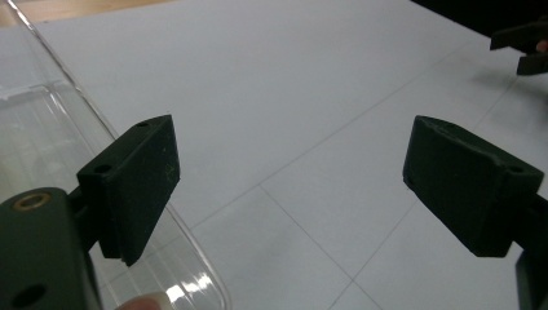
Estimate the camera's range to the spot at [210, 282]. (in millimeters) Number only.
161
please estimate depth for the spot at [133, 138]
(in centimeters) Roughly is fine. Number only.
8
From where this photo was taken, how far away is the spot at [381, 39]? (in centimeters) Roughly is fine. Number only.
42
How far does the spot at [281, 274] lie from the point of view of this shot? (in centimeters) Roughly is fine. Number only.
17
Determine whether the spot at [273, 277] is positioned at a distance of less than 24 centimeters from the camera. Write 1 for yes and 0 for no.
1
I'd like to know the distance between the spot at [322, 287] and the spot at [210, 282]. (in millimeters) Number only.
68
